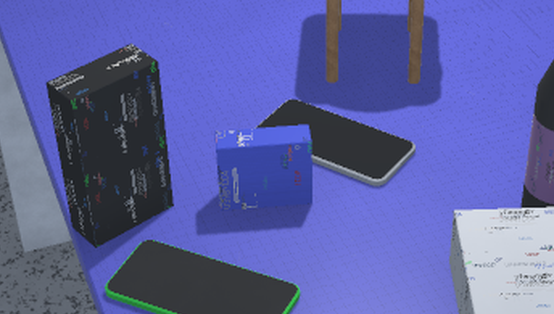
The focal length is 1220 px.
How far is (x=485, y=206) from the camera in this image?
3.686 ft

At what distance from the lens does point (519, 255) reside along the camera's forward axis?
98.2cm

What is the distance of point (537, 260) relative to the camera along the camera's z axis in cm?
97.7

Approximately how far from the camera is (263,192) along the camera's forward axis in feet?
3.673

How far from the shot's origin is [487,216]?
1.021 m

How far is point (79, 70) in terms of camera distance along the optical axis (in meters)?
1.030

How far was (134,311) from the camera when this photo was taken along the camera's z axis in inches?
40.42

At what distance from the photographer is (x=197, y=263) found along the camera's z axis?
1061 millimetres
